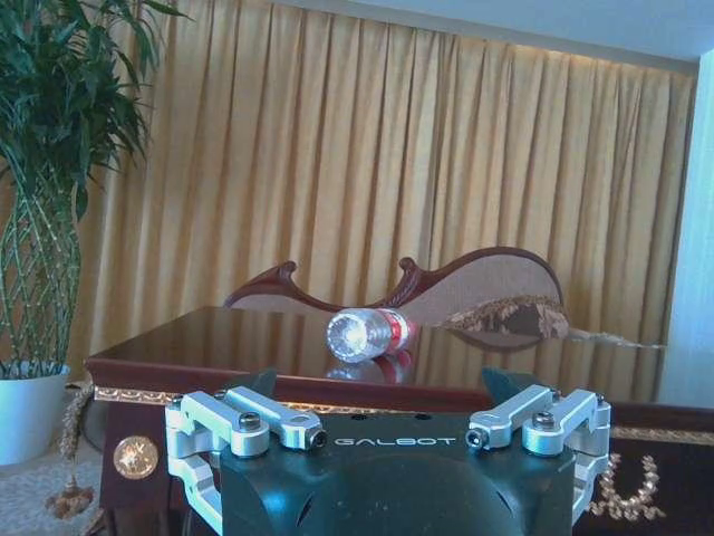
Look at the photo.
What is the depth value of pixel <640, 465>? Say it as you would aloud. Fifty-one centimetres.
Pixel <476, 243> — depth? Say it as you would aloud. Two hundred seventy centimetres.
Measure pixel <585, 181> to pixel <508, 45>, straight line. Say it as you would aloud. Ninety-nine centimetres.
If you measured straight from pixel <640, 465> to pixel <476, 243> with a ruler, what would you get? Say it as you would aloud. Two hundred twenty-six centimetres.
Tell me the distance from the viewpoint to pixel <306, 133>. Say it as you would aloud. Two hundred fifty-eight centimetres.
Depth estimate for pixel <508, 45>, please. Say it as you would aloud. Two hundred seventy-three centimetres.
